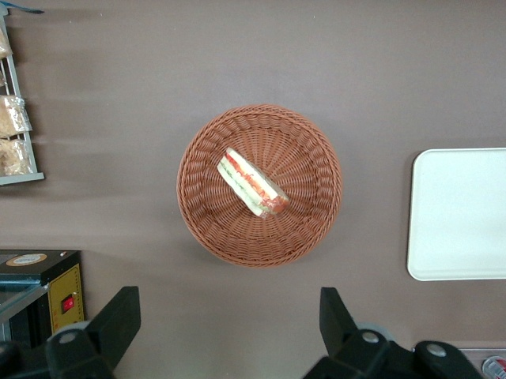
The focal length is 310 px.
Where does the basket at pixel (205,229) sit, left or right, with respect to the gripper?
It's left for the basket at pixel (205,229).
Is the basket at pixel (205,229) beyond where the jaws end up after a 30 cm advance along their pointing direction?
yes
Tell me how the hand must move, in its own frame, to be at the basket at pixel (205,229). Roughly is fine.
Move 8 cm to the left, 8 cm down and 40 cm forward.
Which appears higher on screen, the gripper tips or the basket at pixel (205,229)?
The basket at pixel (205,229) is higher in the photo.
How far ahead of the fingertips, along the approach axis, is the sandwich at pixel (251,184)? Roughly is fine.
34 cm or so.
